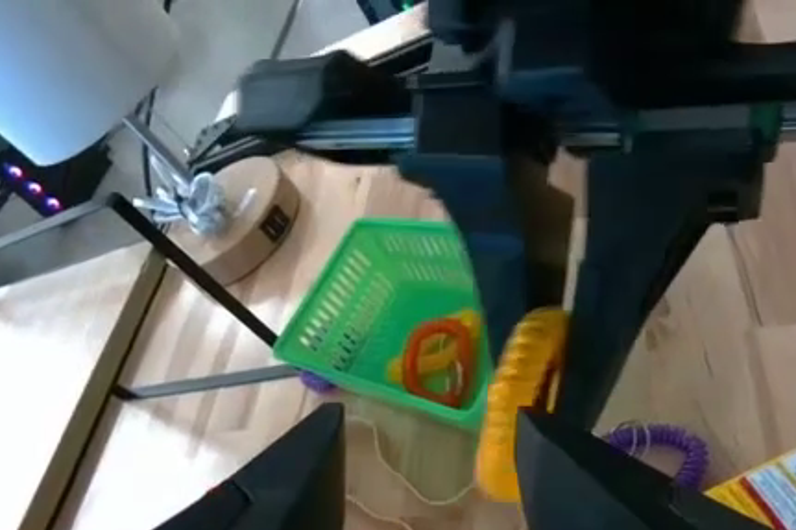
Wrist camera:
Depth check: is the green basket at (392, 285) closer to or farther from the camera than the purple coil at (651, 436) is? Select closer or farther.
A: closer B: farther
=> B
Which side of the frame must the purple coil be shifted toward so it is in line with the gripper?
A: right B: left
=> B
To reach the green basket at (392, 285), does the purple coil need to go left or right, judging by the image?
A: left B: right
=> A
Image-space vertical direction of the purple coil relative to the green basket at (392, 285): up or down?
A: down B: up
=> A
